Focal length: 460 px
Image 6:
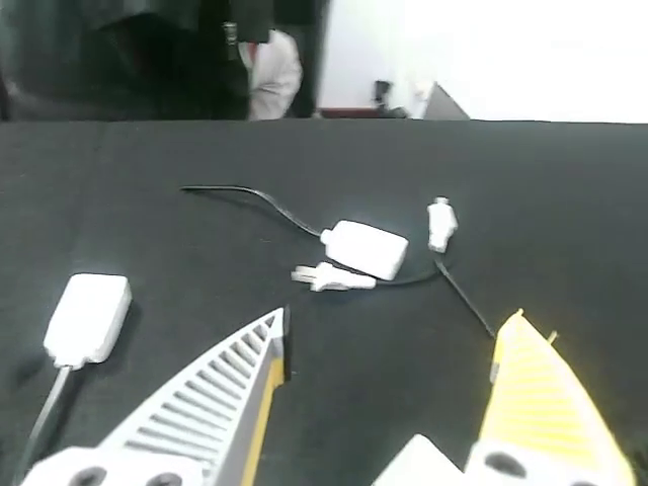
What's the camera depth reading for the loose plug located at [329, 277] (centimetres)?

30.2

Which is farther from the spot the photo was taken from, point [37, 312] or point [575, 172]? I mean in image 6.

point [575, 172]

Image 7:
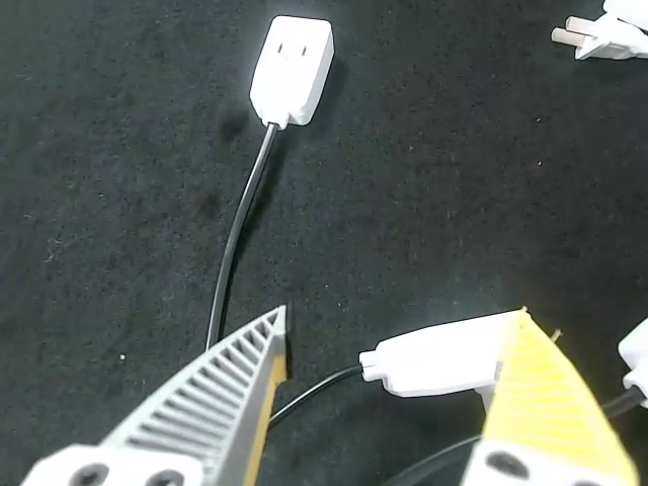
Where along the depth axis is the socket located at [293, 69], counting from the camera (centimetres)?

21.0

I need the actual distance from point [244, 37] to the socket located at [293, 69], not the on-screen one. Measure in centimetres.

4.8

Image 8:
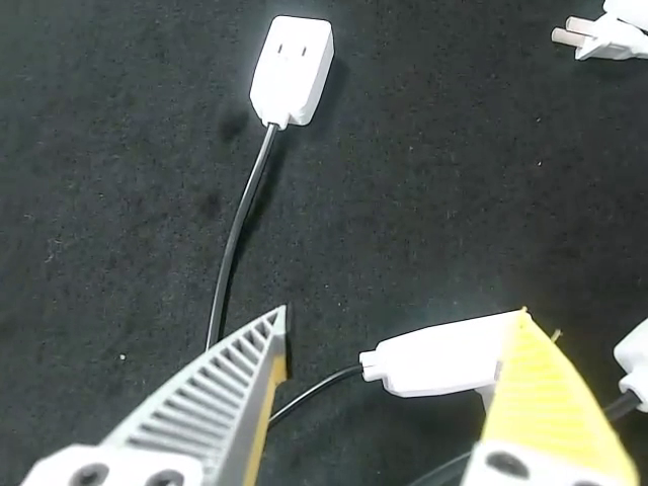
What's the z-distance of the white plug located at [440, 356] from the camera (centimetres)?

15.2

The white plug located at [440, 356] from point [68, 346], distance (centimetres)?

14.9

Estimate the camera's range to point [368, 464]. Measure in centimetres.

16.5

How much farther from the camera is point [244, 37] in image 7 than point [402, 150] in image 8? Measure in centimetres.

3.3

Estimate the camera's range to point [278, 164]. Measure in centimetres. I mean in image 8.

21.1

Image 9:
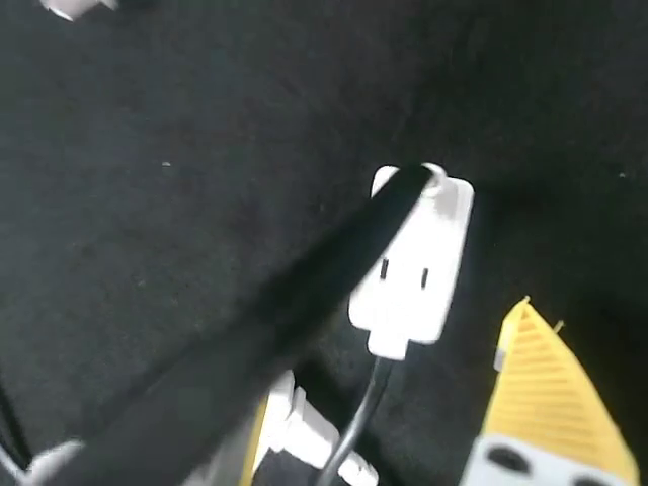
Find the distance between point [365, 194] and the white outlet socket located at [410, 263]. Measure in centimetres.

3.5

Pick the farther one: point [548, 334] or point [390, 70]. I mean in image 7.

point [390, 70]

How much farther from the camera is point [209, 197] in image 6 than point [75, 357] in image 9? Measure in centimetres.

18.8

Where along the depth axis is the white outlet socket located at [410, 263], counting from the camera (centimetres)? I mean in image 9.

12.9

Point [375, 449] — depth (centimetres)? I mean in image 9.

16.1

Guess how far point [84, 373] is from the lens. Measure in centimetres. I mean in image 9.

17.7

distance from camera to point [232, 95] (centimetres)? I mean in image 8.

22.8

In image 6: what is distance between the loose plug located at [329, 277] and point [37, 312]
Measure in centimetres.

17.7

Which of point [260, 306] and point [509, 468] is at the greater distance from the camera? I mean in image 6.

point [260, 306]

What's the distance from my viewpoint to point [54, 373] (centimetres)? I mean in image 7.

18.9

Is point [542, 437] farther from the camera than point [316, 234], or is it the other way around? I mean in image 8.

point [316, 234]

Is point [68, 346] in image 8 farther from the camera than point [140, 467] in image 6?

yes

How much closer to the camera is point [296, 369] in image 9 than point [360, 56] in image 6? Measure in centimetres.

137.8

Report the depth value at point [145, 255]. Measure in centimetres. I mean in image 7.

20.2

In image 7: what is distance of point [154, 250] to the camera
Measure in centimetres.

20.3

